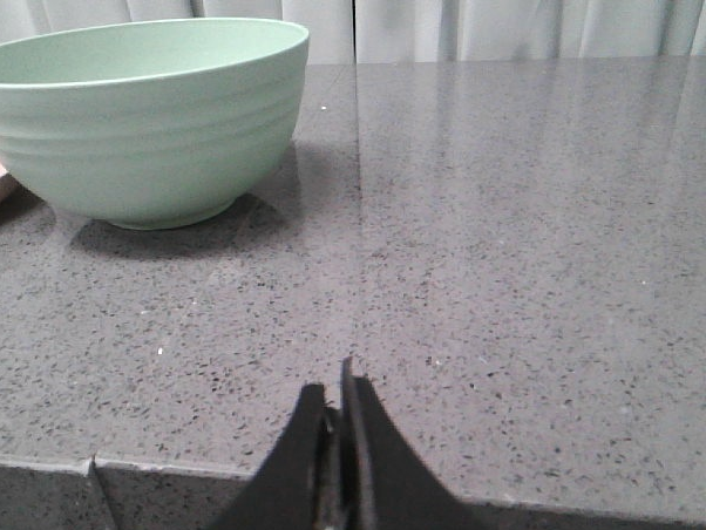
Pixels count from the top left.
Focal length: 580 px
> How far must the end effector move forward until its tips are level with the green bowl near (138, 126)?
172 mm.
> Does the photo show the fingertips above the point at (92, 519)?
Yes.
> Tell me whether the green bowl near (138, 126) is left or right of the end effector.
Left.
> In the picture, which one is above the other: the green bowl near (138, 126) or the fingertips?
The green bowl near (138, 126).
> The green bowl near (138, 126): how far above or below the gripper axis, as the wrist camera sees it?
Up by 39 mm.
